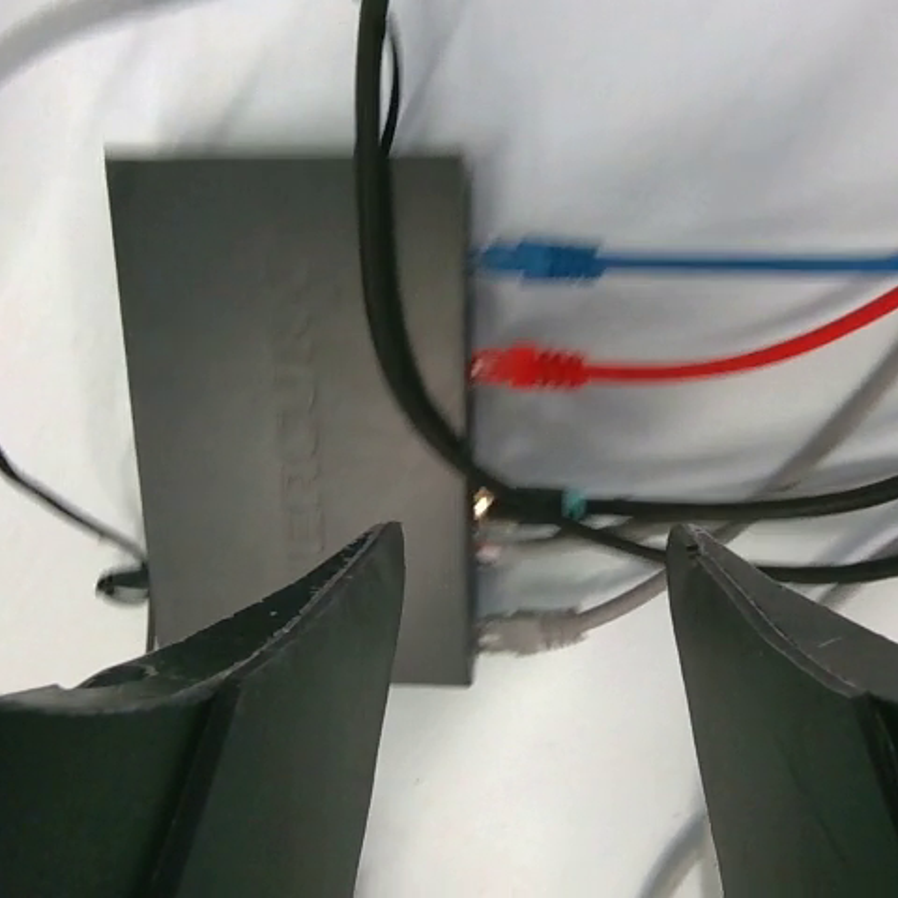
[request] Is the switch seen at column 253, row 318 sitting left or right of the fingertips?
[reply] left
[request] Moving forward 0.2 metres along where it's aimed, does the hand stay short of the switch seen at column 253, row 318? True or false?
[reply] false
